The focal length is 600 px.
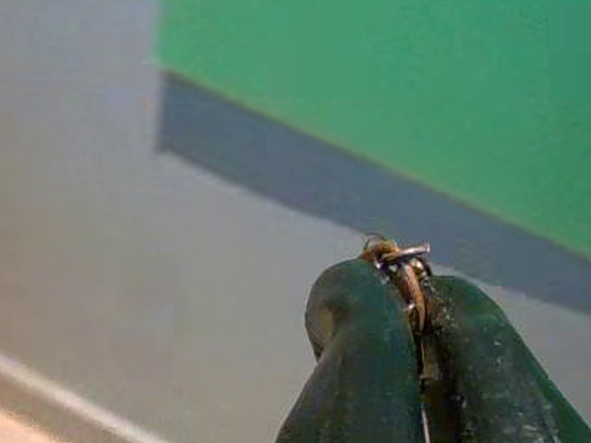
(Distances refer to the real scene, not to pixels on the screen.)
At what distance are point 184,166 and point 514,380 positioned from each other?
20.45 inches

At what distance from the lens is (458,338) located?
0.073m

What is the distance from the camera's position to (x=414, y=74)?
42.4 cm

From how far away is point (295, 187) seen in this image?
52.1cm

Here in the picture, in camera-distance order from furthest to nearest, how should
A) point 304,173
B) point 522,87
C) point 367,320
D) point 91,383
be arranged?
1. point 91,383
2. point 304,173
3. point 522,87
4. point 367,320

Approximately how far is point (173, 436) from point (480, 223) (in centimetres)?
54.7

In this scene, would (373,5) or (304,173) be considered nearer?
(373,5)

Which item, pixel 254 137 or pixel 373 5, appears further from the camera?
pixel 254 137

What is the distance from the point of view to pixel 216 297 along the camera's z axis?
63.0 cm

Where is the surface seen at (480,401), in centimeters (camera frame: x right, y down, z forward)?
(2.0, 2.0, 6.2)

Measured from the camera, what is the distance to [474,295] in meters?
0.083

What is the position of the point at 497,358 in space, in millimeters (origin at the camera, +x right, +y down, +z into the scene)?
(24, 16, 67)

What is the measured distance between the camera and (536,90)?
396mm

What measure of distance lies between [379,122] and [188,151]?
19.0cm

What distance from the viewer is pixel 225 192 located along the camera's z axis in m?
0.557

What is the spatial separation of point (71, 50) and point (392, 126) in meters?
0.305

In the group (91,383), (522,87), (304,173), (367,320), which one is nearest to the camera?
(367,320)

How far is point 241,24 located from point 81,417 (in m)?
0.617

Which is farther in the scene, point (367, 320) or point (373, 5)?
point (373, 5)

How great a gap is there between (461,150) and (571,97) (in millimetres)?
85

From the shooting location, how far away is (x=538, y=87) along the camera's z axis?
0.394m

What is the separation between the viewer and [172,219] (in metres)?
0.601

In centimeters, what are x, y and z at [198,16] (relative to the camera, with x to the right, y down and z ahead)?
(-7.4, -15.8, 47.4)
